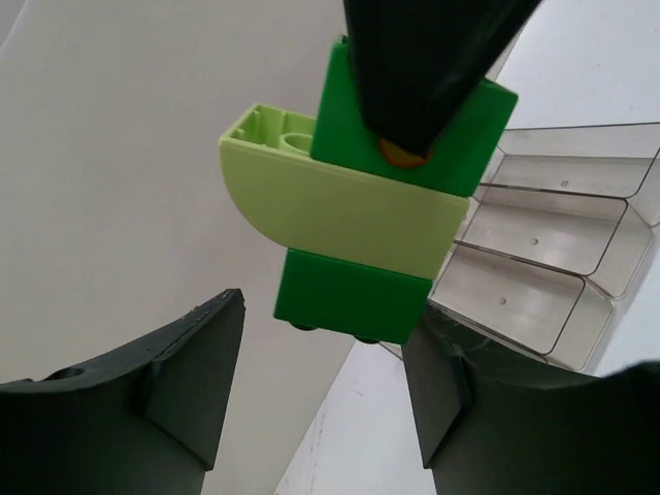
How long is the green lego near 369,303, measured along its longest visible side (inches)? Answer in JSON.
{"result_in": 1.3}
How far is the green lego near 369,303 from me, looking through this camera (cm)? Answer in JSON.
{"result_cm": 9.6}
